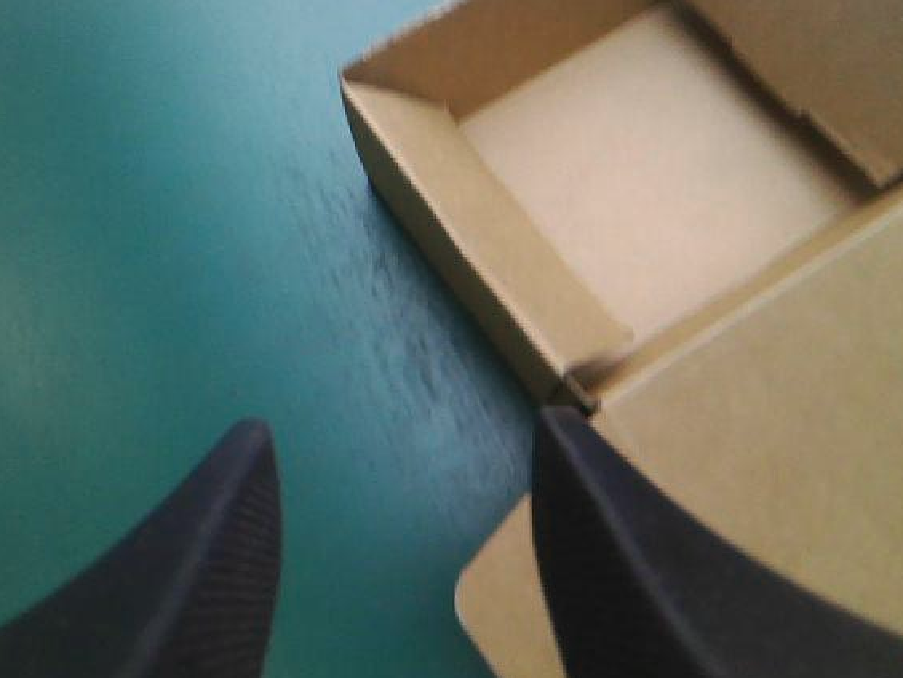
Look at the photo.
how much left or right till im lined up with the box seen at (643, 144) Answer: Taken left-right from the claw, the box is located 15.1 cm right.
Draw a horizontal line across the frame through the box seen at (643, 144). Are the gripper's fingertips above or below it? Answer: The gripper's fingertips appear below the box seen at (643, 144) in the frame.
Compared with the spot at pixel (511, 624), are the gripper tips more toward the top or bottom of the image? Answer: The gripper tips are nearer the top of the image than the spot at pixel (511, 624).
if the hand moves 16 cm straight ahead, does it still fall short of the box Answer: Yes
